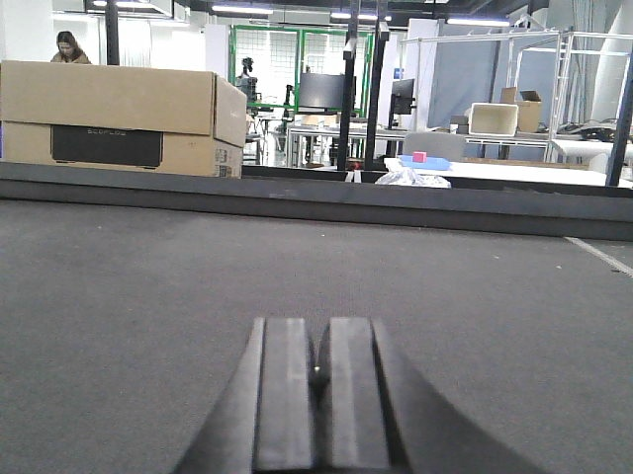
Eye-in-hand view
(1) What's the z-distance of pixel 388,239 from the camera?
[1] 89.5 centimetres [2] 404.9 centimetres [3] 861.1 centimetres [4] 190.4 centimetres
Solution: 1
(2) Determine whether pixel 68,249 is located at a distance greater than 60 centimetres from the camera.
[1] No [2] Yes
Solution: 2
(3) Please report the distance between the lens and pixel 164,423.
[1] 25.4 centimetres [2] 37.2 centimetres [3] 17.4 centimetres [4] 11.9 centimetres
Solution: 2
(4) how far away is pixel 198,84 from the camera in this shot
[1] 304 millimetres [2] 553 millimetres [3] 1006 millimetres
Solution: 3
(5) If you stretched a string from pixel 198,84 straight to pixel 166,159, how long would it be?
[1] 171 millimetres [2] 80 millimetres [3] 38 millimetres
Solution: 1
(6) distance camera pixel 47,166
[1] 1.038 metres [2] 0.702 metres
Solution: 1
